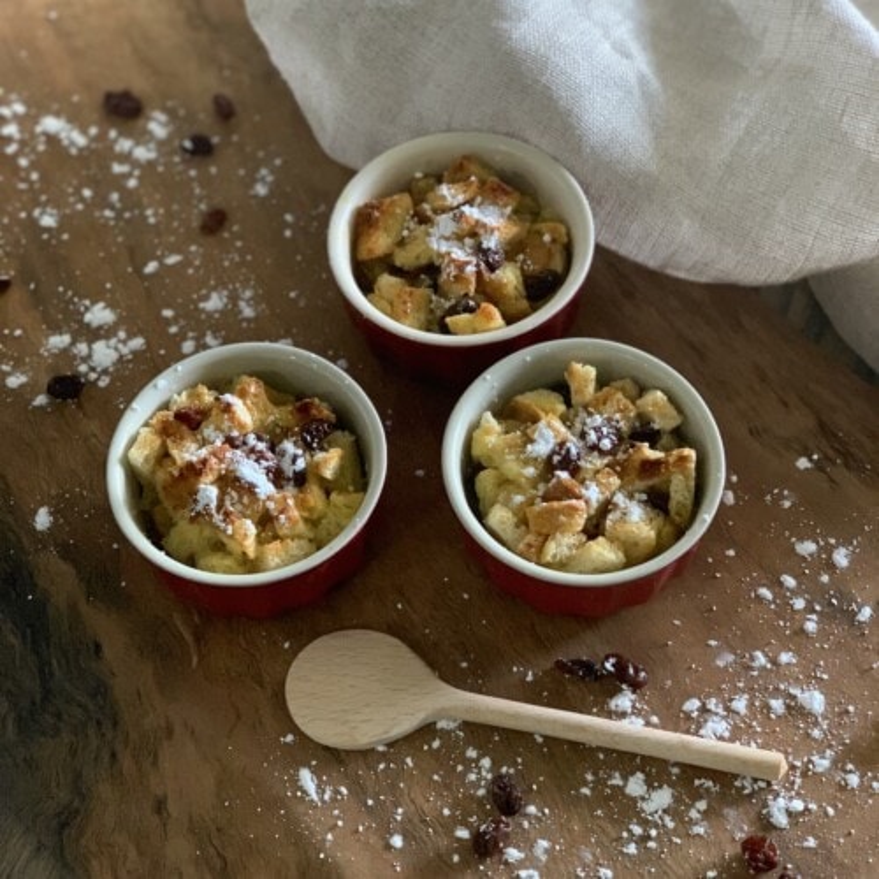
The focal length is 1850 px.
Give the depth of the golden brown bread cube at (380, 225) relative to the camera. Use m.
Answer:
0.659 m
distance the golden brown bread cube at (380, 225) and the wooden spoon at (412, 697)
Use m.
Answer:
0.170 m
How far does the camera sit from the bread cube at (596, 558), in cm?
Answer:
58.6 cm
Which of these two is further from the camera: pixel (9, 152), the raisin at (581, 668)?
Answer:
pixel (9, 152)
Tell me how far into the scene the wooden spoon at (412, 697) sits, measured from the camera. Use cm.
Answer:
60.3 cm
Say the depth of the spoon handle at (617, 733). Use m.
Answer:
0.591 m
